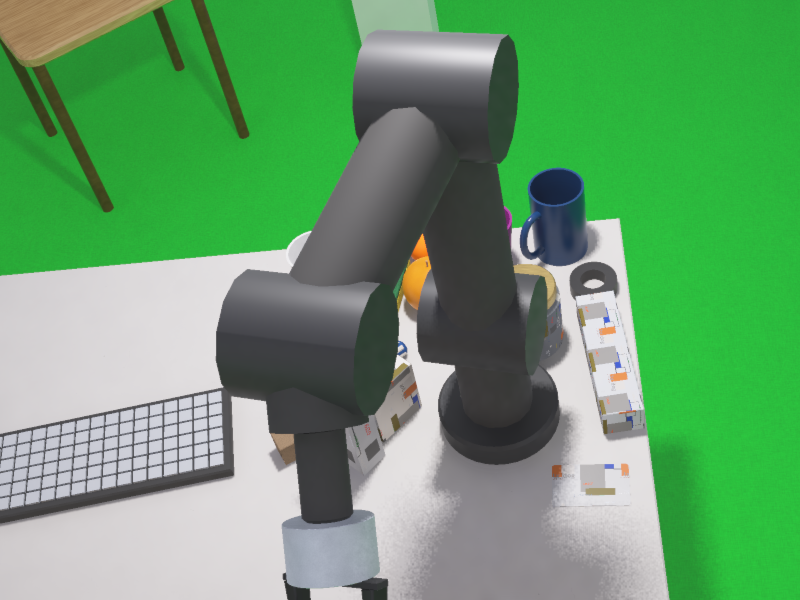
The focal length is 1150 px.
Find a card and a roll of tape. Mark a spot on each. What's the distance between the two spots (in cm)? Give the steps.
Card: at (590, 485), depth: about 128.8 cm
Roll of tape: at (592, 274), depth: about 148.2 cm
Offset across the image: about 24.3 cm
Depth offset = 148.2 - 128.8 = 19.4 cm
Distance = sqrt(offset across the image^2 + depth offset^2) = sqrt(24.3^2 + 19.4^2) = 31.1 cm
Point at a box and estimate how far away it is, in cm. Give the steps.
Pixel: (609, 363)
Edges: (589, 367), (630, 357)
Span in the image = sqrt((630 - 589)^2 + (367 - 357)^2) = 42 px
Actual span: about 4.9 cm
Distance from the camera = focal length * actual span / span in the image = 1150 * 4.9 / 42 = 134.2 cm
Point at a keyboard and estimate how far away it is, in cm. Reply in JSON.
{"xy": [116, 454], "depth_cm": 140.8}
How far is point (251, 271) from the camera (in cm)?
94.4
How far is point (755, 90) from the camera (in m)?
2.662
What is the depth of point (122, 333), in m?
1.565
